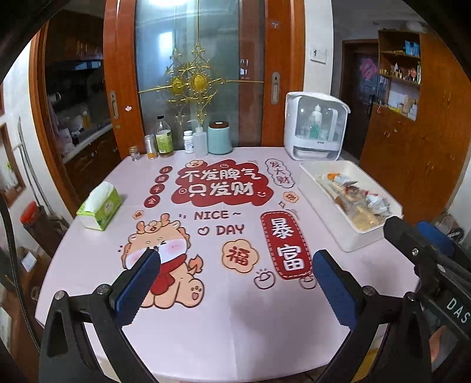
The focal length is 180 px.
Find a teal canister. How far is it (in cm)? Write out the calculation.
Pixel: (219, 138)
Endpoints: (207, 138), (230, 137)
Span in pixels = √((230 - 207)² + (138 - 137)²) = 23 px
Physical span ≈ 10.1 cm
Depth = focal length × physical span / span in pixels = 180 × 10.1 / 23 = 79.0 cm
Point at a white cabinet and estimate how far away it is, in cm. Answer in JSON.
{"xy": [316, 127], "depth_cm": 66.4}
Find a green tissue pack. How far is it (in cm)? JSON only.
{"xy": [98, 206], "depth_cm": 40.5}
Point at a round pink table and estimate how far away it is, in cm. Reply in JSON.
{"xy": [224, 323], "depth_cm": 26.4}
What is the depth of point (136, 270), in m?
0.081
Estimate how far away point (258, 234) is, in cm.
43.3
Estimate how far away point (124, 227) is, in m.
0.441
